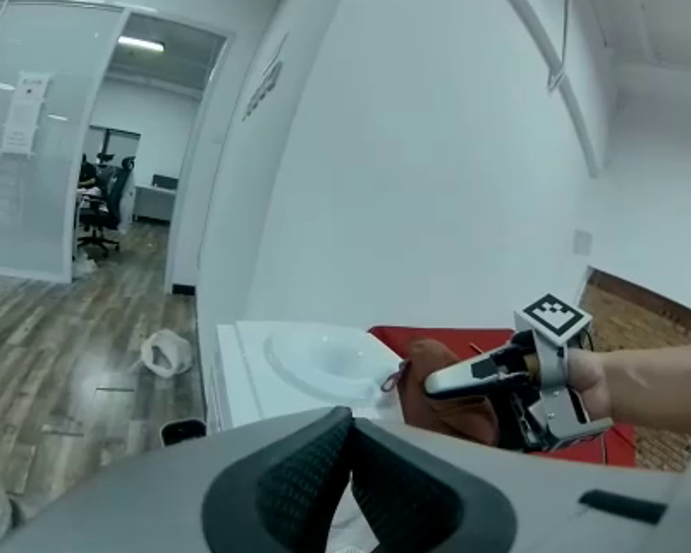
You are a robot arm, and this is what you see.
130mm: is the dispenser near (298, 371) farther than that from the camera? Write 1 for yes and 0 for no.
1
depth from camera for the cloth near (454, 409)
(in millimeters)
227mm
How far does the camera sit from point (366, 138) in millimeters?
576mm
